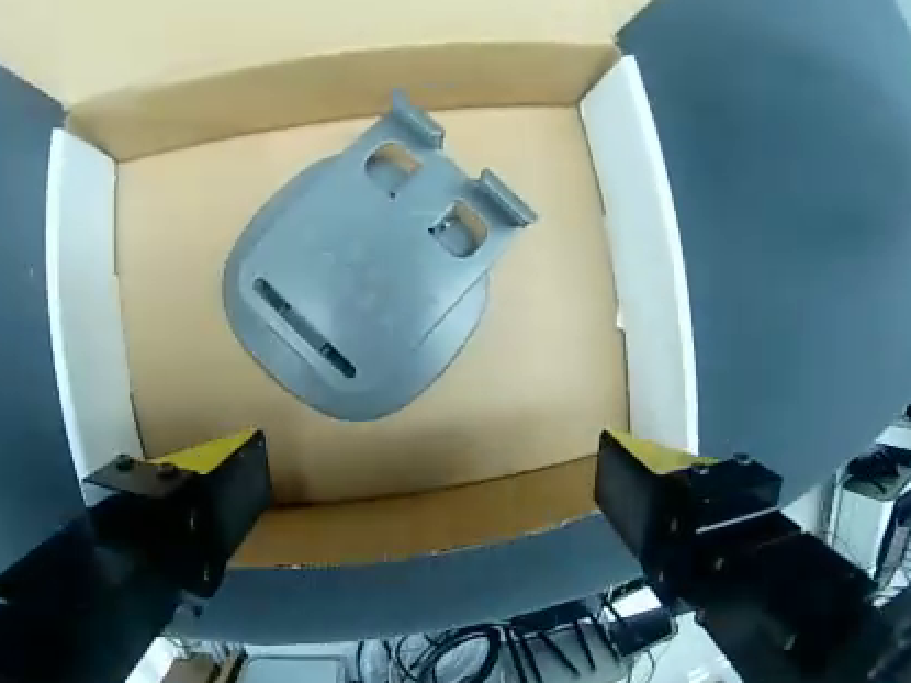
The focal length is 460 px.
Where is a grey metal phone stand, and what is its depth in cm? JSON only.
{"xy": [361, 288], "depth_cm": 15.2}
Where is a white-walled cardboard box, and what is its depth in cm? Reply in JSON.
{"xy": [80, 315], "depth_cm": 12.5}
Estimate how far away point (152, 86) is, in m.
0.12
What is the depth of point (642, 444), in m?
0.09
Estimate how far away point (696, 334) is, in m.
0.17
